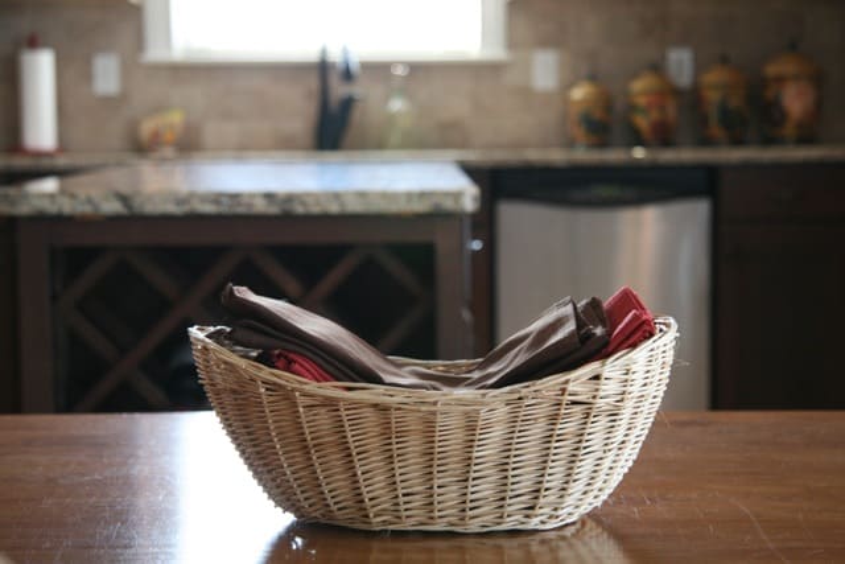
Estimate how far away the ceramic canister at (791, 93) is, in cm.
444.5
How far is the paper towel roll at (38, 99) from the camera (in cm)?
455.1
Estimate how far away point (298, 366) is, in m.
0.801
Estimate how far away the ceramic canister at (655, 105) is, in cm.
450.0
